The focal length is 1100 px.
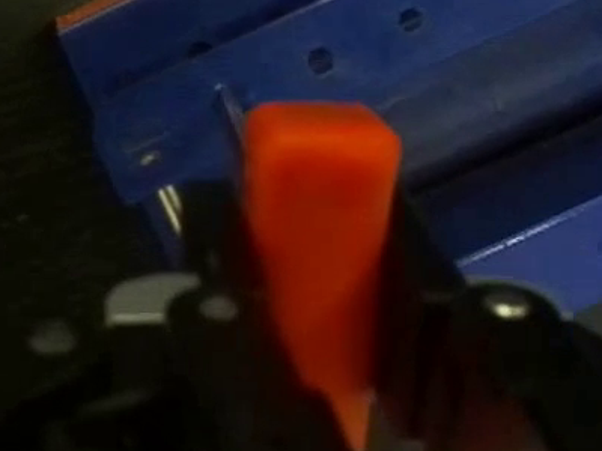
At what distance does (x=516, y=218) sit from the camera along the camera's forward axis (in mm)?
293

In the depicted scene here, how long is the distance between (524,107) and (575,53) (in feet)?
0.07

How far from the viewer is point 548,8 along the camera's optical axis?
0.883 ft

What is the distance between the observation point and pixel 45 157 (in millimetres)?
327

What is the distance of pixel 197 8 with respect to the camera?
0.30 m

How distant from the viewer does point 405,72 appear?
0.885ft

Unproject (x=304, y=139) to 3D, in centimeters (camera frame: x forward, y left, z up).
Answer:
(15.4, 0.0, 1.2)

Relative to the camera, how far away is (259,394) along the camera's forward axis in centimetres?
10.9

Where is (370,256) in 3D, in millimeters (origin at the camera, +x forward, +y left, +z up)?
(160, -9, -4)

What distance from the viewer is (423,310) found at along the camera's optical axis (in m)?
0.14

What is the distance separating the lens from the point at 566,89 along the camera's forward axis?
13.29 inches

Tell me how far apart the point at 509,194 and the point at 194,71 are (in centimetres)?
9.6

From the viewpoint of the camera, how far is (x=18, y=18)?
313 mm

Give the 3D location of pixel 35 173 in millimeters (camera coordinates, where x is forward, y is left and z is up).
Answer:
(327, 81, 16)
